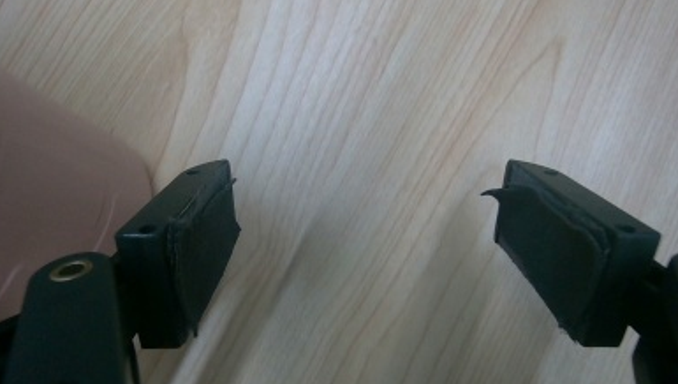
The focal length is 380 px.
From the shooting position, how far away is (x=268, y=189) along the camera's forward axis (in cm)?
13.3

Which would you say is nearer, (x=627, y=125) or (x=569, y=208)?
(x=569, y=208)

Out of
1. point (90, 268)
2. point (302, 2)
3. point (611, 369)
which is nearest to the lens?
point (90, 268)

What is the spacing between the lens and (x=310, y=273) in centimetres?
12.5

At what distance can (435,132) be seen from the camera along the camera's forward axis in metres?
0.13

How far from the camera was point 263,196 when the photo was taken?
0.436ft

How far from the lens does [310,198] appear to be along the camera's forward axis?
0.13m

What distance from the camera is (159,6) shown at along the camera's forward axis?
0.16 meters

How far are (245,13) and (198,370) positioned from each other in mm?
131

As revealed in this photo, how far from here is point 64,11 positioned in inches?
6.43

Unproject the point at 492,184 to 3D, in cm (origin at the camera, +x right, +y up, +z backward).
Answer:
(4.9, 0.3, -12.2)

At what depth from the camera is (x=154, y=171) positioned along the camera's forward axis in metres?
0.14

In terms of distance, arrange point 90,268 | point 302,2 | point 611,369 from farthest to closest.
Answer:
1. point 302,2
2. point 611,369
3. point 90,268

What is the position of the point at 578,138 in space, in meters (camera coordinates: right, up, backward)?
(0.076, 0.017, -0.121)

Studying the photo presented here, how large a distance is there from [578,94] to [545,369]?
86 millimetres

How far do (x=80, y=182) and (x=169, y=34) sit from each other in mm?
78

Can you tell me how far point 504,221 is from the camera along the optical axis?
0.12m

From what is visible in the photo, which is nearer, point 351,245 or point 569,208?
point 569,208

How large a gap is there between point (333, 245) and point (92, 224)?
7.0 cm

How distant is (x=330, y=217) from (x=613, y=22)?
115 mm

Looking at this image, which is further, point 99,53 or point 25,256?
point 99,53

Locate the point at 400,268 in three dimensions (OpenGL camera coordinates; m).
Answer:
(0.020, -0.024, -0.121)
